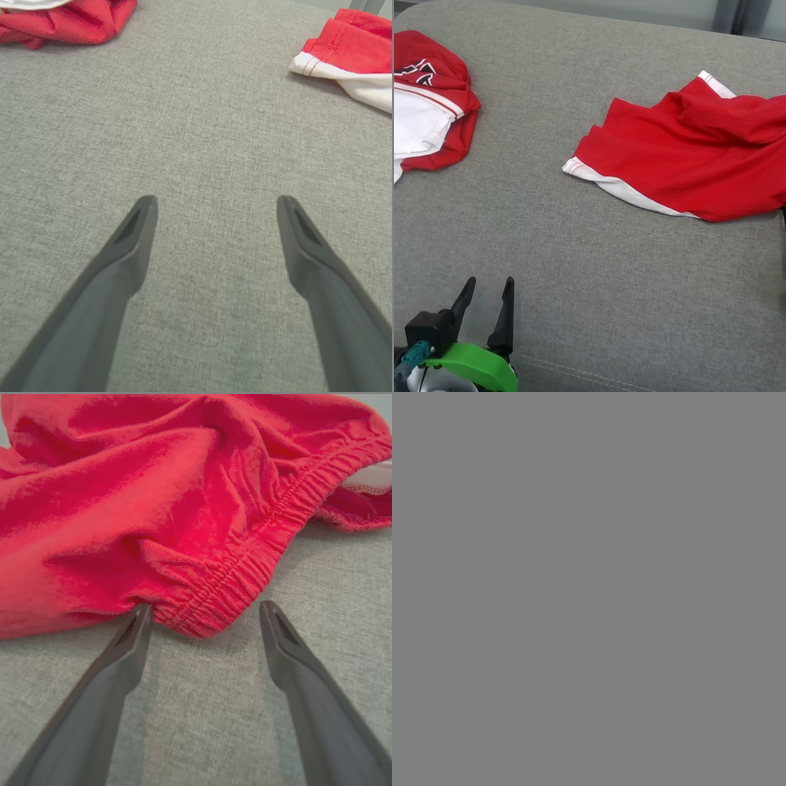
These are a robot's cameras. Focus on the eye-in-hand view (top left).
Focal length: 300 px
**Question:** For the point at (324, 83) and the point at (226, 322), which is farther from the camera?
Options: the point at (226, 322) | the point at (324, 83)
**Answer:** the point at (324, 83)

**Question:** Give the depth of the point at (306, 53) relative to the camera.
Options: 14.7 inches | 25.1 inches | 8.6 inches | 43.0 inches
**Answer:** 8.6 inches

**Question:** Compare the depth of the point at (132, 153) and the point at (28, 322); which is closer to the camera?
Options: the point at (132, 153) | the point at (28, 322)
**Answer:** the point at (28, 322)

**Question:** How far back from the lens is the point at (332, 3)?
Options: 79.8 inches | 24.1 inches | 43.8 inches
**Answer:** 24.1 inches

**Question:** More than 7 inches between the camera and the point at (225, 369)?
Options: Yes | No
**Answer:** No

